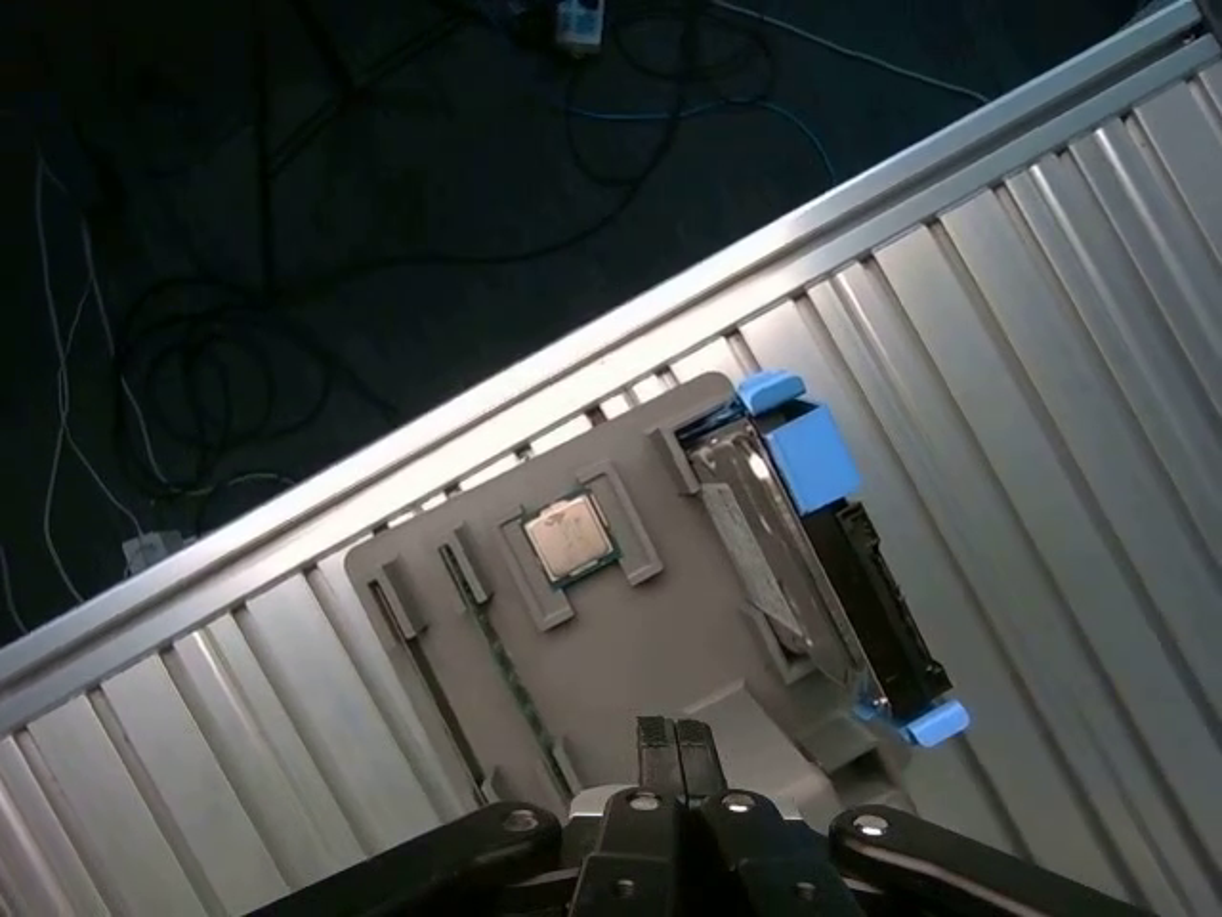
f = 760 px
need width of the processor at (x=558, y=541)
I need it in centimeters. 3.3
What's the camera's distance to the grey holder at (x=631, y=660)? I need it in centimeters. 36.2
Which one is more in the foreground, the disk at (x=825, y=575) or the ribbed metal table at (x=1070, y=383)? disk
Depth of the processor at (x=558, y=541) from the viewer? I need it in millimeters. 352
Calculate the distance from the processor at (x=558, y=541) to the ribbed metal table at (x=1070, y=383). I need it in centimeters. 27.1
